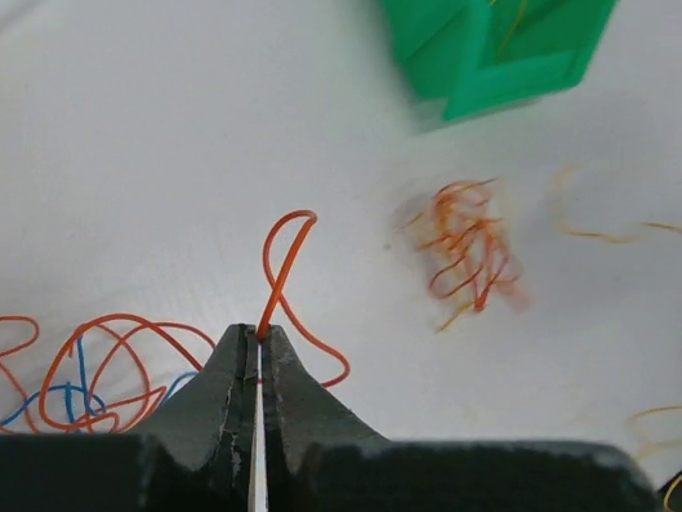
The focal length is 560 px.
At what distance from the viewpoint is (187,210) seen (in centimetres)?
30.0

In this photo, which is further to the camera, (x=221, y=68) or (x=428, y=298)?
(x=428, y=298)

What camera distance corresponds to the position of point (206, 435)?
74 mm

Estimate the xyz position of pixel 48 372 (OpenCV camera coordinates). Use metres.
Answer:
(-0.142, 0.056, 0.253)

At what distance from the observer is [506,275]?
390mm

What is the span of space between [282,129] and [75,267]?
0.474 ft

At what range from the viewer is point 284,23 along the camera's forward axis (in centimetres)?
35.0

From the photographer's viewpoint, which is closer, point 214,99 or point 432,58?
point 214,99

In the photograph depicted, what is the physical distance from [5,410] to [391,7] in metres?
0.33

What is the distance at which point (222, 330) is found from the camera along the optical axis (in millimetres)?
297

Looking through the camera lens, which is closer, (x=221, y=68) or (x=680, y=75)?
(x=221, y=68)

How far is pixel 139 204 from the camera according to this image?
289 millimetres

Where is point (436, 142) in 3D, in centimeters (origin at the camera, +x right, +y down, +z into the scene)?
(6.2, -7.5, 38.5)

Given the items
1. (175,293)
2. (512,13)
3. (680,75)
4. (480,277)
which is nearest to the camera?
(175,293)

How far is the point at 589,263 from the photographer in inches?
16.81

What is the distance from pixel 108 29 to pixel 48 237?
12.3cm

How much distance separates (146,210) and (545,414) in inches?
11.25

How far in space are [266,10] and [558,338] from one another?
28.9 centimetres

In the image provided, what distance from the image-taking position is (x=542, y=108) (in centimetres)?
43.5

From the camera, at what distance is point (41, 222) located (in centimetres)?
26.4

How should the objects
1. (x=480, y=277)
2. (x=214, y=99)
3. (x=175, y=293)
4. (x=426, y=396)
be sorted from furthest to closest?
(x=480, y=277) → (x=426, y=396) → (x=214, y=99) → (x=175, y=293)

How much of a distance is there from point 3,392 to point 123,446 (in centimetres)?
26.1

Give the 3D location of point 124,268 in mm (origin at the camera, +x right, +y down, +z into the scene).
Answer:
(-112, 7, 279)
